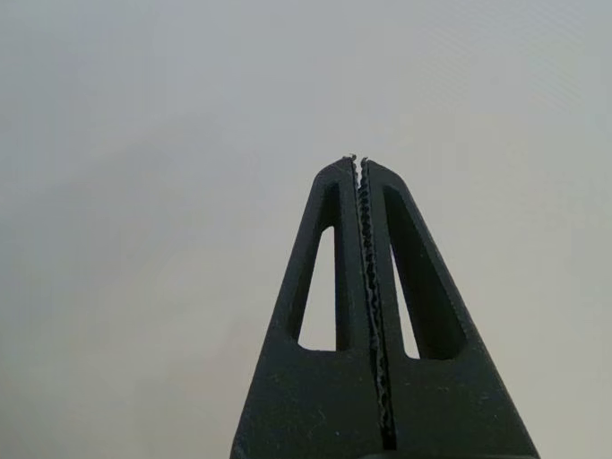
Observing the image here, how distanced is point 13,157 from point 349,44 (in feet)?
0.68

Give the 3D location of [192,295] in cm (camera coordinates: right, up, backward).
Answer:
(-7.1, -4.0, -35.2)

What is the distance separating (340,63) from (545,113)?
8.0cm

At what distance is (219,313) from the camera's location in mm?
356

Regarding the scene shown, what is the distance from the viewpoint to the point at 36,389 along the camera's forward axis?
0.51 metres

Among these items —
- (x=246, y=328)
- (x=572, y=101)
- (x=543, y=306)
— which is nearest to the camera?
(x=572, y=101)

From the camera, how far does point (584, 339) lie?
0.927 ft

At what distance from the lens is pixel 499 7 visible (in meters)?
0.19

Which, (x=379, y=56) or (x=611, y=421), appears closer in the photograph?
(x=379, y=56)

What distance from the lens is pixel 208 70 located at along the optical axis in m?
0.24

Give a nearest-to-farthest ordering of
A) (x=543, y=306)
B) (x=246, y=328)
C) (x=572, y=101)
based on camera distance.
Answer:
(x=572, y=101) → (x=543, y=306) → (x=246, y=328)

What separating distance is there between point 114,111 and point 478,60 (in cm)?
16.8

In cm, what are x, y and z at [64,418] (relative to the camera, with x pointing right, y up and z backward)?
(-23.0, -17.8, -54.1)

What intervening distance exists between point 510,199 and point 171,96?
6.10 inches

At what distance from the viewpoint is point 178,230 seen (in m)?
0.32

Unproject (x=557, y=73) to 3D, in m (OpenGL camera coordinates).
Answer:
(0.089, 0.055, -0.201)

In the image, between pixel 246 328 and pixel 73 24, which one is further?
pixel 246 328

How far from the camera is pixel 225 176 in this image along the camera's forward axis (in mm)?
279

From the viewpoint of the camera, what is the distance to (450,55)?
0.21 m

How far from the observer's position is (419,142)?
0.23 meters

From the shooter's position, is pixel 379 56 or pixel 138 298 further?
pixel 138 298

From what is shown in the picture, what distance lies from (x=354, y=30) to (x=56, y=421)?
1.631 ft

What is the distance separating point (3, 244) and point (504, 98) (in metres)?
0.32
